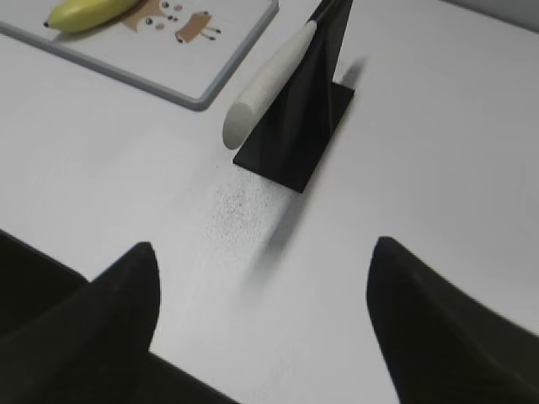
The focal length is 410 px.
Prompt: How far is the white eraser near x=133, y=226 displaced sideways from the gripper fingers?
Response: not in view

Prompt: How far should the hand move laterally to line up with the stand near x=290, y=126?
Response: 2.6 cm to the right

